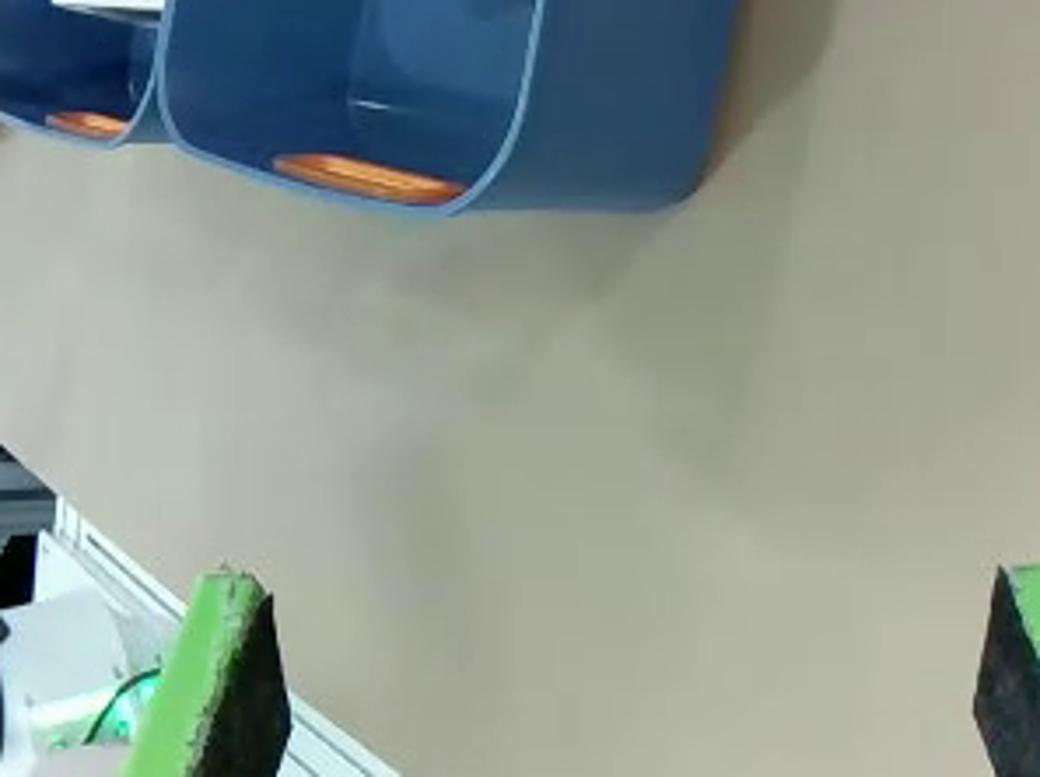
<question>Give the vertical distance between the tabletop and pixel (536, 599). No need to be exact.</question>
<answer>0 centimetres.</answer>
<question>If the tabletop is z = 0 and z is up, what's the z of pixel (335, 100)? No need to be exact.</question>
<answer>2 centimetres.</answer>
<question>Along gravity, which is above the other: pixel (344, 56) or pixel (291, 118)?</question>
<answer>Pixel (291, 118).</answer>
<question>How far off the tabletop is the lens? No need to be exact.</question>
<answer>32 centimetres.</answer>
